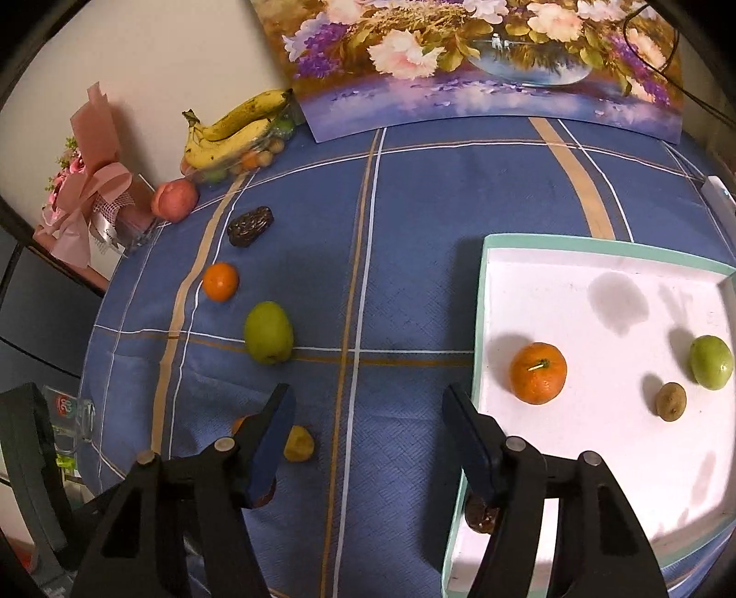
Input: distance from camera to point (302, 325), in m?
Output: 0.218 m
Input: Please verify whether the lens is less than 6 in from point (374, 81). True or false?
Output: false
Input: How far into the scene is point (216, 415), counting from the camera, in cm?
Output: 21.0 cm
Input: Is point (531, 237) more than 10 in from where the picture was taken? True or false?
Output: false
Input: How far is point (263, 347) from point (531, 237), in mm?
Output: 198 mm
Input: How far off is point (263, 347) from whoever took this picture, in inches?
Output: 7.4 in
